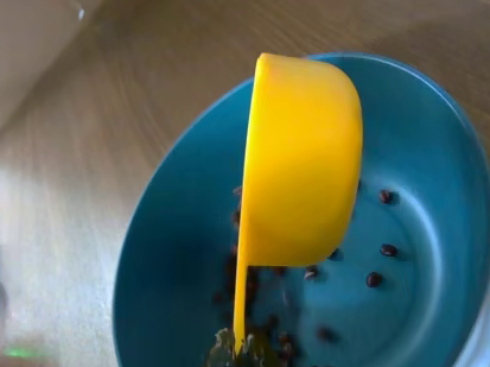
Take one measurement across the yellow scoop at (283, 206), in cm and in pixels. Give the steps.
Real size ≈ 2.8 cm
Edge pixels: (242, 202), (350, 214)
Size in the image = √((350 - 242)² + (214 - 202)²) = 109 px
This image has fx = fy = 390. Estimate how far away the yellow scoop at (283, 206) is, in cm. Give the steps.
Depth = focal length · real size / size in the image = 390 · 2.8 / 109 = 10.0 cm
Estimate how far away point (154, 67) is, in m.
0.516
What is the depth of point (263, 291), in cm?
22.0
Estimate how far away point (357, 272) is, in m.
0.194
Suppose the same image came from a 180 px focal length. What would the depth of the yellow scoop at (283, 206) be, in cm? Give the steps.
Depth = focal length · real size / size in the image = 180 · 2.8 / 109 = 4.6 cm
